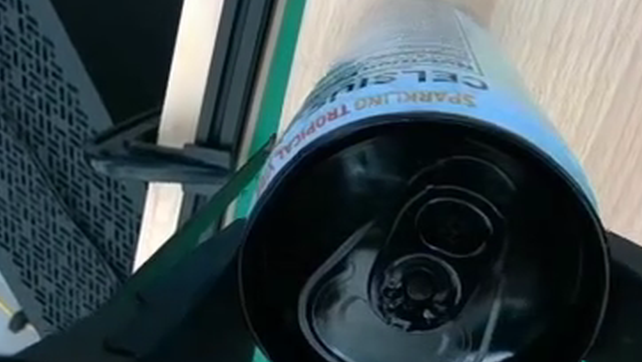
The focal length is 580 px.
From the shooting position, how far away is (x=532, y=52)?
202 mm

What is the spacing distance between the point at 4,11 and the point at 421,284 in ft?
2.121

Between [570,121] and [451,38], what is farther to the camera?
[570,121]

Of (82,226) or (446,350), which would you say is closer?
(446,350)

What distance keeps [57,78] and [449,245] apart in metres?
0.613

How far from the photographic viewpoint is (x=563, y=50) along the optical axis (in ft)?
0.654

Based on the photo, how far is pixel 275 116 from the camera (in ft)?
0.887

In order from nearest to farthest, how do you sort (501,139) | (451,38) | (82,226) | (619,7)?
(501,139) < (451,38) < (619,7) < (82,226)

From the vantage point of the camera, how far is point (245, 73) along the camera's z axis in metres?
0.260

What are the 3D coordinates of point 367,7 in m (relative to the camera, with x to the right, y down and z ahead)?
(0.018, -0.065, 0.210)

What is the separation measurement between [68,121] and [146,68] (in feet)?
0.362

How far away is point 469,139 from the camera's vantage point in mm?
76

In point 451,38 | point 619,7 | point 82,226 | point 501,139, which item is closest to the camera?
point 501,139

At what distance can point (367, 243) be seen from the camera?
0.083 meters

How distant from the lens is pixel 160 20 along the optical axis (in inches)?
29.06

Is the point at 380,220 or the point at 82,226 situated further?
the point at 82,226

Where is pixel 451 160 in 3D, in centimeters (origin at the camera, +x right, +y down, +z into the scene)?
(1.8, -0.3, 7.8)

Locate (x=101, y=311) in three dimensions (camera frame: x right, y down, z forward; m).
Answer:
(-0.026, 0.015, 0.071)

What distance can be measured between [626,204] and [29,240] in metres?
0.645

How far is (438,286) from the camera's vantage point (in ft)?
0.269

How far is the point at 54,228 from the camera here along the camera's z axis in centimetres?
66.1

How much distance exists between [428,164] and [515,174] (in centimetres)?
1.2
